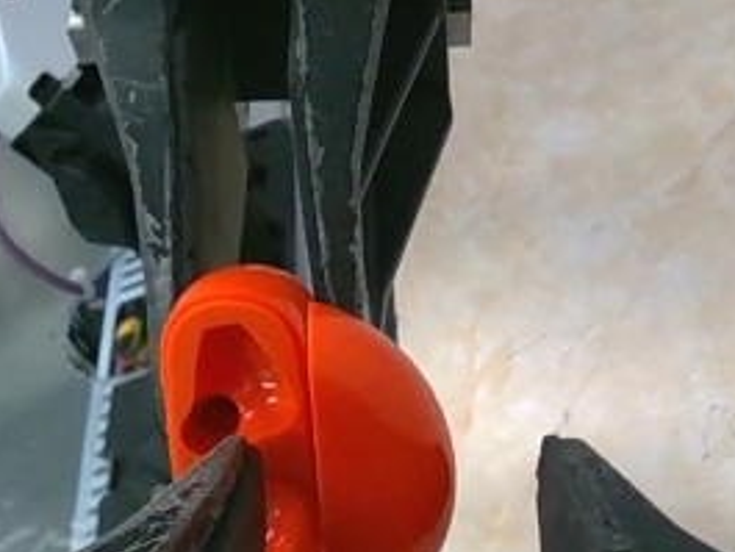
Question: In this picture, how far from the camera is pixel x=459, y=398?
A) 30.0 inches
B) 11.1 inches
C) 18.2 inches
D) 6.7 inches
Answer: C

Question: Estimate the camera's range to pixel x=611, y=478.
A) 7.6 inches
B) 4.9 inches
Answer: B

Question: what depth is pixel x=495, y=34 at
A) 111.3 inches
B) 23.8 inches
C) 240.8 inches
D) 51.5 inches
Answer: B

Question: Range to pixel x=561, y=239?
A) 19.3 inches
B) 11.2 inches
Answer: A

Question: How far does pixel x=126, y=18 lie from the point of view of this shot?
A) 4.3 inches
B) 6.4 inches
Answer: B

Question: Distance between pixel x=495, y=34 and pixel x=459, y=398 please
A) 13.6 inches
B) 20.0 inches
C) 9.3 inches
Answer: C

